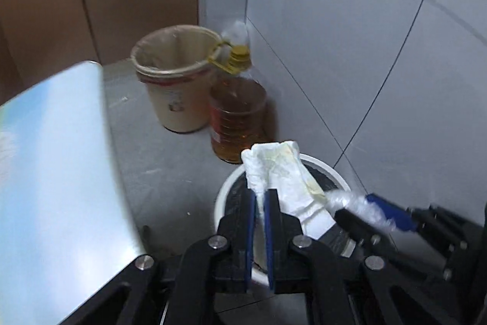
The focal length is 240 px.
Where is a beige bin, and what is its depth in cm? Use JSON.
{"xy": [175, 90], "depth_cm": 59.9}
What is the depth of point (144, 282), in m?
0.06
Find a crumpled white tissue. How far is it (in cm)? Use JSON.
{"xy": [286, 178], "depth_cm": 14.3}
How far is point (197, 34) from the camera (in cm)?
71.1
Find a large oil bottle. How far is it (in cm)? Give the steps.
Location: (236, 117)
Opposite edges: (209, 103), (265, 101)
Span in the image = √((265 − 209)² + (103 − 101)²) = 56 px
Actual span ≈ 14.0 cm
Distance from the camera = focal length × actual span / span in the image = 240 × 14.0 / 56 = 60.0 cm
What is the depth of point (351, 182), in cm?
40.5
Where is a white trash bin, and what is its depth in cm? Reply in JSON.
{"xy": [225, 194], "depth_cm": 37.8}
